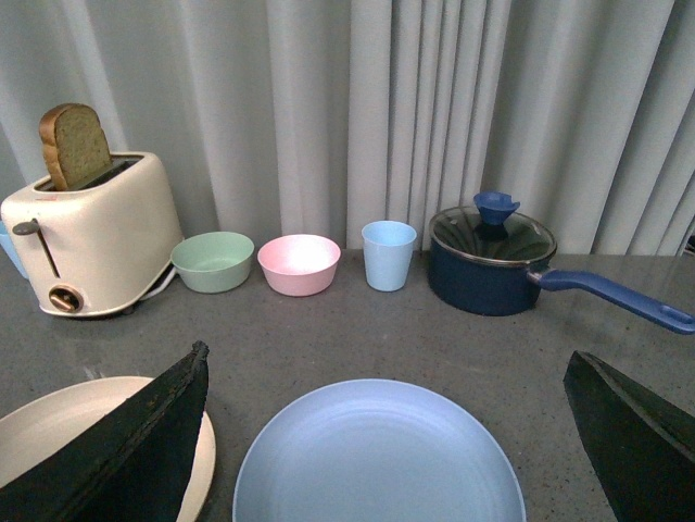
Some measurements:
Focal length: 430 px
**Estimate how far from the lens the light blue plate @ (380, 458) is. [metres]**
0.38 metres

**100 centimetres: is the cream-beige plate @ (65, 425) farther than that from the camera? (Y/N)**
N

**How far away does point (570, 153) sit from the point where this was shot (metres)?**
0.64 metres

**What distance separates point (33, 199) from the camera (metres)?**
0.48 metres

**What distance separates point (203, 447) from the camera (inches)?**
14 inches

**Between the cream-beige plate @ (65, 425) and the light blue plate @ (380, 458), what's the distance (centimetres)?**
29 centimetres

